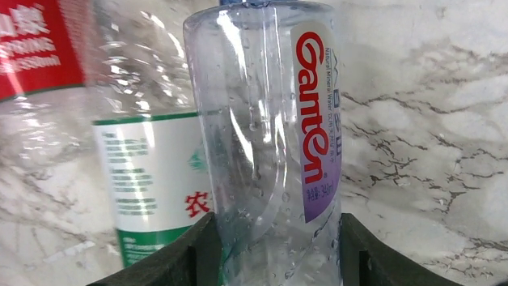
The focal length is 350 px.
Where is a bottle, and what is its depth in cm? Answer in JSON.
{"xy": [261, 45], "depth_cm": 11.2}
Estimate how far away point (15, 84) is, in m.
0.171
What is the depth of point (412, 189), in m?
0.189
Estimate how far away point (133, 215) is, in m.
0.165
